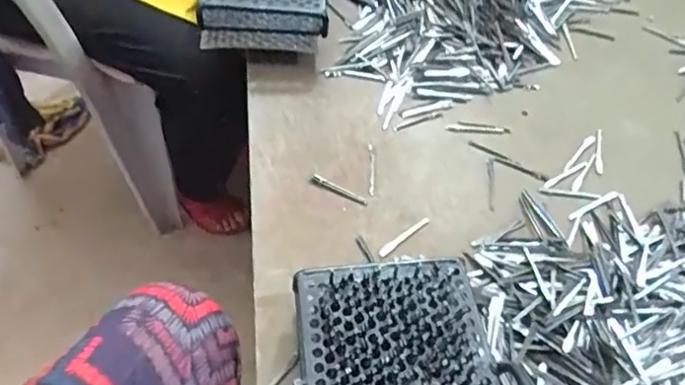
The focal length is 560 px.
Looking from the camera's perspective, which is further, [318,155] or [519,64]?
[519,64]

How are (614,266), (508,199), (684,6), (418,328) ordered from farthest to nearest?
(684,6) > (508,199) > (614,266) > (418,328)

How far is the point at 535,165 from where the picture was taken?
646mm

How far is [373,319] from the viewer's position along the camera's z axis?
0.439 m

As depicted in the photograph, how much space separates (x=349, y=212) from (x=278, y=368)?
6.90 inches

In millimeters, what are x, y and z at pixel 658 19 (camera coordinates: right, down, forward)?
(451, -247, 802)

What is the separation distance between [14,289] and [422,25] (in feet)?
2.900

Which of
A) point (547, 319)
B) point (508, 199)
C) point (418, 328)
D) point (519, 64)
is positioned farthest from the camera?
point (519, 64)

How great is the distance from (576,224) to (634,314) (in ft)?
0.357

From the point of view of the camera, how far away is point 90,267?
108.8cm

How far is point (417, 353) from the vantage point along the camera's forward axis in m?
0.426

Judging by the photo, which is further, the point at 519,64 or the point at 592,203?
the point at 519,64

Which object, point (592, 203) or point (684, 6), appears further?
point (684, 6)

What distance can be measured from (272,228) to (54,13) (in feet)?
1.325

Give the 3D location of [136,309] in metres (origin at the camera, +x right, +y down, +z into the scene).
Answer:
(-0.173, 0.098, 0.472)

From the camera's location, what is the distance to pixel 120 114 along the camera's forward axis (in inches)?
35.01

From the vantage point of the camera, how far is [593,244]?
576 millimetres

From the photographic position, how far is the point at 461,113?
675 mm

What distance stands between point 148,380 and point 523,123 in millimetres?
500

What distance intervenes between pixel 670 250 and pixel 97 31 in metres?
0.714

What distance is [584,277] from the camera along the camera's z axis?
0.546 m

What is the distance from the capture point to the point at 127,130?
92.5cm

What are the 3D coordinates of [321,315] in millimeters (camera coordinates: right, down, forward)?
(-17, 96, 442)
